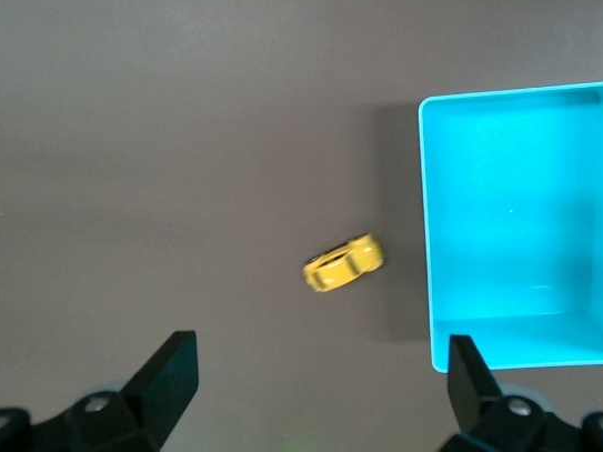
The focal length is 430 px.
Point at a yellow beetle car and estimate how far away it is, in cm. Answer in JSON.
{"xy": [358, 257], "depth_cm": 56.2}
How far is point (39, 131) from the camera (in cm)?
56.9
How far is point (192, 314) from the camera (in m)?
0.62
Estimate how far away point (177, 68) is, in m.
0.54
